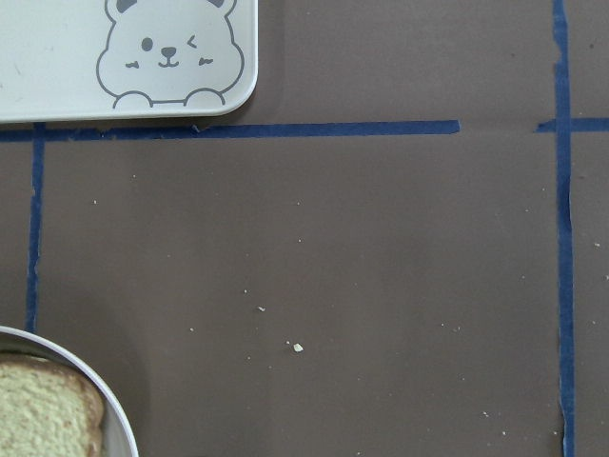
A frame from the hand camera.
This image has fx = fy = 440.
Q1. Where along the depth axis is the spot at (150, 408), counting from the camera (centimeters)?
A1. 33.0 centimeters

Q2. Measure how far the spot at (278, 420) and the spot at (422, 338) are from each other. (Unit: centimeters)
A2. 12.1 centimeters

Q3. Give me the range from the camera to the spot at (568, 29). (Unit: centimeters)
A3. 31.8 centimeters

